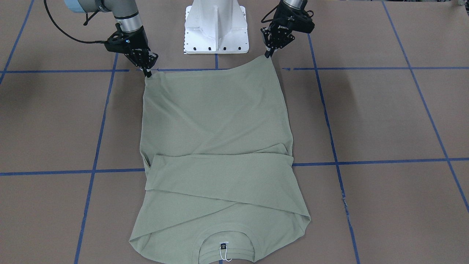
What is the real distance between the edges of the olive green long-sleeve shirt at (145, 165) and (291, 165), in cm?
47.1
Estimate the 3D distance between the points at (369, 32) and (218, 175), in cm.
93.0
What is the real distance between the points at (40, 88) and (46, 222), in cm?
48.9
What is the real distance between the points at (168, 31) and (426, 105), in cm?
107.7
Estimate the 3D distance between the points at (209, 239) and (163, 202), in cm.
17.8
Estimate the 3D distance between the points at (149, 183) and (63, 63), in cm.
61.4
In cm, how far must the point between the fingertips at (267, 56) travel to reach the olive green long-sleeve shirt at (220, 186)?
47.5
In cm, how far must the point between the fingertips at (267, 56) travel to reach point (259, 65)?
4.4
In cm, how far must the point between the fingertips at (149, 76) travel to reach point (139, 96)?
8.5
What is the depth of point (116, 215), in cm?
75.5
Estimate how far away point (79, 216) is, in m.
0.75
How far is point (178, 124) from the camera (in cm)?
88.8
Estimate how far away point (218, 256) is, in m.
0.72
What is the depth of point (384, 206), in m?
0.81
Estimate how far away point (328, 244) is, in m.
0.75
